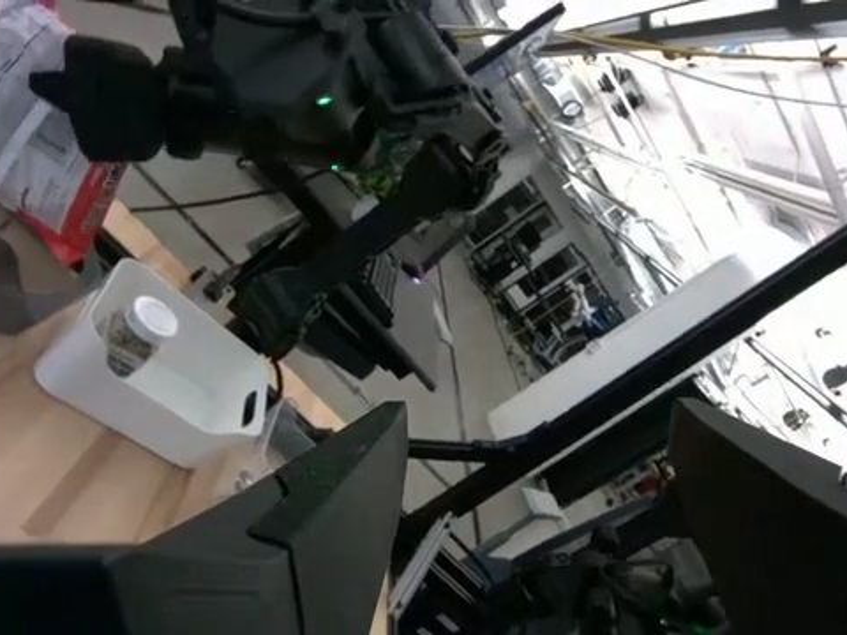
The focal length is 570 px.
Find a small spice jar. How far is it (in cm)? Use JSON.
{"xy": [142, 325], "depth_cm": 48.6}
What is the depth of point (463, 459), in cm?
78.0
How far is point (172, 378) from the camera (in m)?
0.635
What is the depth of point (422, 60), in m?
0.363
